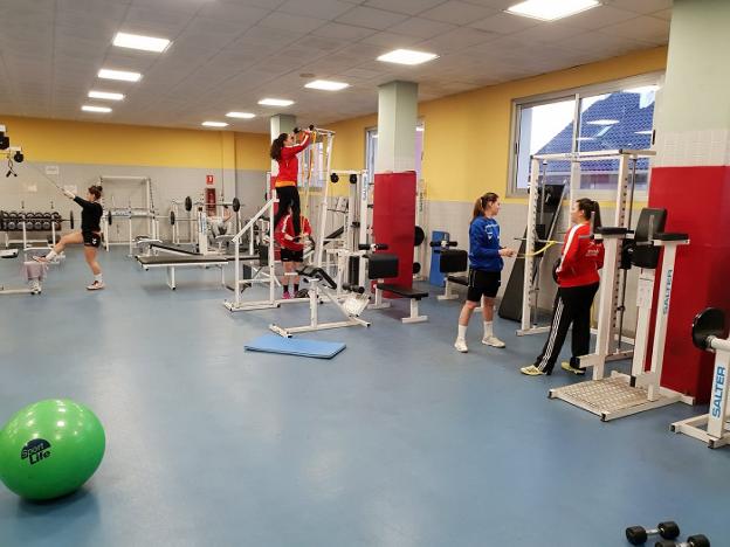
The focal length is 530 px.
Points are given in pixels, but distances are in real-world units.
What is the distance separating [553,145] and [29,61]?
6.52 m

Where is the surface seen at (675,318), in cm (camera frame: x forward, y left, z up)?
(378, -221, -32)

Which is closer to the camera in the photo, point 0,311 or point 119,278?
point 0,311

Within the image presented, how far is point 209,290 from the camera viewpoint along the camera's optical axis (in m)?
7.41

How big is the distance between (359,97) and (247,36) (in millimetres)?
3473

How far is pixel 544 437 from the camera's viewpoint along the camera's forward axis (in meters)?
3.15

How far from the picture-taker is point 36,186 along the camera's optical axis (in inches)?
480

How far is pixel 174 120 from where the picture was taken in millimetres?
11898

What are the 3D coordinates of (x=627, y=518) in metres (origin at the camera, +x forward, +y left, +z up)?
(2.37, -1.17, -1.10)

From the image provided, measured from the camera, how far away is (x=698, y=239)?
3613 millimetres

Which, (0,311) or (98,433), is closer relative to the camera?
(98,433)

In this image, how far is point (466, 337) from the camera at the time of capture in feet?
17.6

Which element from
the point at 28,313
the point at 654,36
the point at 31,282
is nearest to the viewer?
the point at 654,36

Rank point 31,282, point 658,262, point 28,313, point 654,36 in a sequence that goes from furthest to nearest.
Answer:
point 31,282, point 28,313, point 654,36, point 658,262

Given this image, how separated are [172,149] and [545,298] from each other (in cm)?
1060

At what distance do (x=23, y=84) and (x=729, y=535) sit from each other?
9.64 metres

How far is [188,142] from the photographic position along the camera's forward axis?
538 inches

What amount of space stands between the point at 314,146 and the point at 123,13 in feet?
7.26

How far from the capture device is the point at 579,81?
6.07 metres

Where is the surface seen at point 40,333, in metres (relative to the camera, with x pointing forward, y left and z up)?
(5.02, 3.07, -0.57)

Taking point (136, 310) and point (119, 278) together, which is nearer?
point (136, 310)

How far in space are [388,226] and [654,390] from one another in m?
3.97

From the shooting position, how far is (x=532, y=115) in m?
6.92
